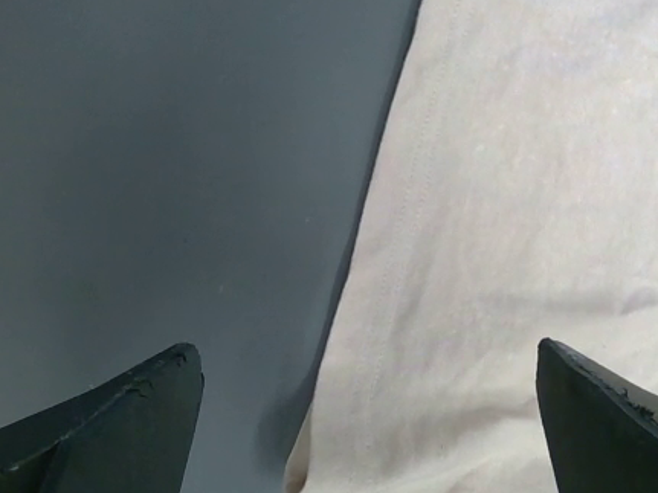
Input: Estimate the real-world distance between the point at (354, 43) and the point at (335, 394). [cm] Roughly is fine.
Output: 13 cm.
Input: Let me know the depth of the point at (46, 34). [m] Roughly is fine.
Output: 0.20 m.
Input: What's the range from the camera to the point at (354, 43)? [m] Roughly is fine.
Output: 0.23 m.
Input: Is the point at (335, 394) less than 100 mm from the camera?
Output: No.
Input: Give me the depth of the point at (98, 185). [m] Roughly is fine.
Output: 0.20 m.
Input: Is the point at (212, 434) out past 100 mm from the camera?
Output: Yes.
